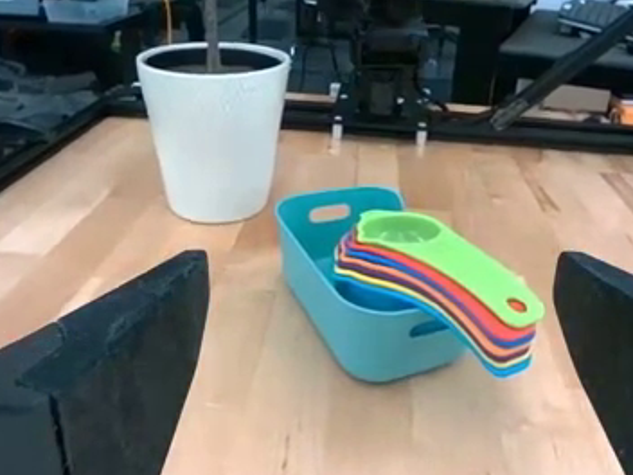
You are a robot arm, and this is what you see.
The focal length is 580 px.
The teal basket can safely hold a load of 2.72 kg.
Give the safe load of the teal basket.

2.72 kg

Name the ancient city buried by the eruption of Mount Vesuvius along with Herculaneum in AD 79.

Pompeii

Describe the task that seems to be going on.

A robot gripper seems to be putting a stack of colorful handled kitchen tools into a basket or taking it out.

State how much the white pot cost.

The photo doesn't show what the white pot cost, so I can't tell.

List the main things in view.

teal basket, stack of colorful handled tools, white pot, wooden tabletop, black gripper fingers

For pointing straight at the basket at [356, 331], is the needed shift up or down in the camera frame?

The answer is down.

